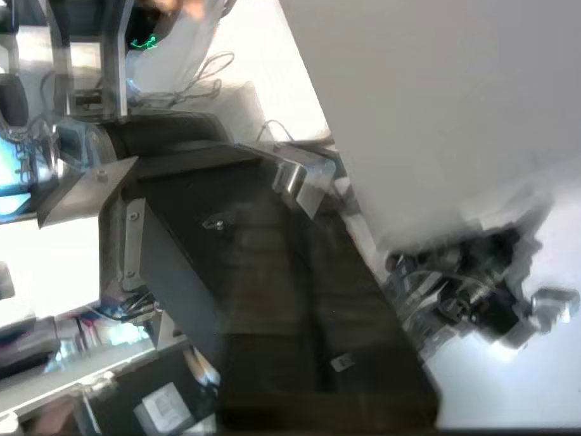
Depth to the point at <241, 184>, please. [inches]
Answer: 17.9 inches.
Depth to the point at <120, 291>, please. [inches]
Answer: 18.3 inches.
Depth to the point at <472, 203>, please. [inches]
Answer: 7.3 inches.
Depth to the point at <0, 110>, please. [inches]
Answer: 13.7 inches.
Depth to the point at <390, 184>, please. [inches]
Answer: 8.2 inches.
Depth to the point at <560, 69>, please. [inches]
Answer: 6.4 inches.
